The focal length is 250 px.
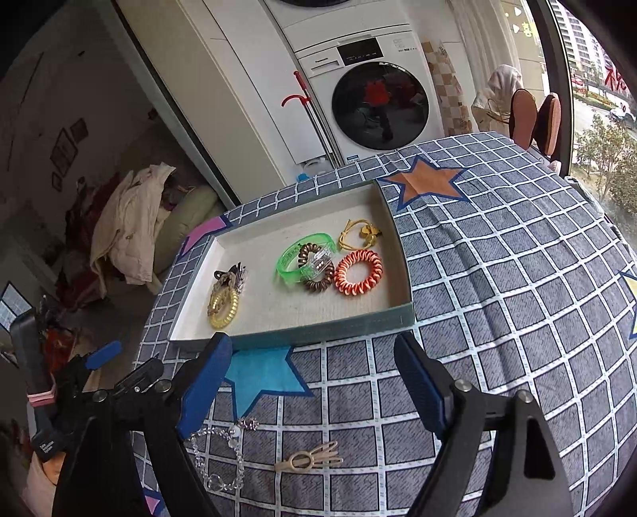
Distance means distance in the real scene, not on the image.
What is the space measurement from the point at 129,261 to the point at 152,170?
21.98 inches

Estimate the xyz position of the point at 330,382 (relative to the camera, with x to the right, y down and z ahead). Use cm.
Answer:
(1.6, 9.7, 19.8)

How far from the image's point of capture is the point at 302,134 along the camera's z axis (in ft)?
3.914

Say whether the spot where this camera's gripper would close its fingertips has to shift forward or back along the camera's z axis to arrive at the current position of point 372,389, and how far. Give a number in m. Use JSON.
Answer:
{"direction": "forward", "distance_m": 0.051}

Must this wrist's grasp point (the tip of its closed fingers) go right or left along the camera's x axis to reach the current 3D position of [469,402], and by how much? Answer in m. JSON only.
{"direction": "right", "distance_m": 0.050}

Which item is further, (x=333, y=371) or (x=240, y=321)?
(x=240, y=321)

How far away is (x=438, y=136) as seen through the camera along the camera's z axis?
1.061 metres

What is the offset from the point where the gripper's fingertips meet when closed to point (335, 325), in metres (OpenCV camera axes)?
(0.018, 0.008, 0.073)

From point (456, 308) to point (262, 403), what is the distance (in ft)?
0.659

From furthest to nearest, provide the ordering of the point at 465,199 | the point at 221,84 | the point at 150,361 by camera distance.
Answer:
the point at 221,84 → the point at 465,199 → the point at 150,361

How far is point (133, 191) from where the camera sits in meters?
0.978

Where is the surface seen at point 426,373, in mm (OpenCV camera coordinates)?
(42, 37, 77)

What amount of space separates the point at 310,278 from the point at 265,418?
153 mm

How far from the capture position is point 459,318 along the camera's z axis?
185mm

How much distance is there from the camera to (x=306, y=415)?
0.186 m

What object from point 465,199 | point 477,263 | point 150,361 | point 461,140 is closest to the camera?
point 150,361

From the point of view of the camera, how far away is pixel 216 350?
9.7 cm

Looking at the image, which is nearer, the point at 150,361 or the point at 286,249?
the point at 150,361

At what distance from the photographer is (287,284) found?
29.7cm

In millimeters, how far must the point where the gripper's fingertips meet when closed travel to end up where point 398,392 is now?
99

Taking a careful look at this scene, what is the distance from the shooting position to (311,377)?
209 mm

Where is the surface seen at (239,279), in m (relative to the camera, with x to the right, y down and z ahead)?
(-0.100, 0.011, 0.330)

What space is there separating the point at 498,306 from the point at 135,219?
129.9 centimetres

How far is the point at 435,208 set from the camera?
0.282 m

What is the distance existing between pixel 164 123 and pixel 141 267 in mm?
704

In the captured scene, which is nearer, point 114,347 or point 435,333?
point 435,333

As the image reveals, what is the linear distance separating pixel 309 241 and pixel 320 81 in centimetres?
107.8
